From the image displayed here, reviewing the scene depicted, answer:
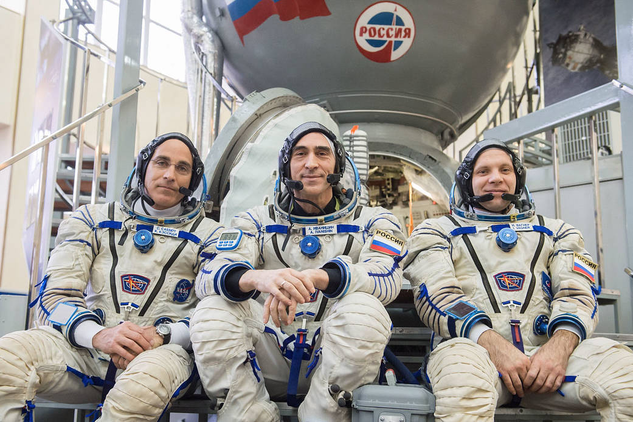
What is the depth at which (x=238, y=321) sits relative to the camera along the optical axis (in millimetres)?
1525

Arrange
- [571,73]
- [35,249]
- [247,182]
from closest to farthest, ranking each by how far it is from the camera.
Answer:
[35,249] → [247,182] → [571,73]

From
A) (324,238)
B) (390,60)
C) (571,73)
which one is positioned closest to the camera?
(324,238)

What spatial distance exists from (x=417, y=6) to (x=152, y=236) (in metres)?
2.62

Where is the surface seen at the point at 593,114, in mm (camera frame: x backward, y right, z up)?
(-2785, 1472, 513)

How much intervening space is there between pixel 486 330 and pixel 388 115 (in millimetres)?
2639

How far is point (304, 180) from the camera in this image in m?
1.89

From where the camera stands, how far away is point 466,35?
3.81 metres

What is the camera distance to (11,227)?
6.25 metres

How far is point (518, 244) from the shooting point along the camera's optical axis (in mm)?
1896

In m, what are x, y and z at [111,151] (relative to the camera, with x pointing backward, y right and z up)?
(-2.97, -1.16, 0.34)

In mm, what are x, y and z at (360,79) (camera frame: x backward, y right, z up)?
(-3854, 322, 965)

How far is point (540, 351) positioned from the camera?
1.57 metres

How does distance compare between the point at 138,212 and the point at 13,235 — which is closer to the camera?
the point at 138,212

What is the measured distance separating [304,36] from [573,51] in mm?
3338

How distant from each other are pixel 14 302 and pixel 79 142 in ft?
3.36

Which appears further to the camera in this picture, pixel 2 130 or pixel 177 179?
pixel 2 130

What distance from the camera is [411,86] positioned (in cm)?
390

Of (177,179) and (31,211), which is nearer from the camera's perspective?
(177,179)

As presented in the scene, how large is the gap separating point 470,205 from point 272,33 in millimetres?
2434

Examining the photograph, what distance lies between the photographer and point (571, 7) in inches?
217

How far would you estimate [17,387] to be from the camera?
1435mm

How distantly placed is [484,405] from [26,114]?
684cm
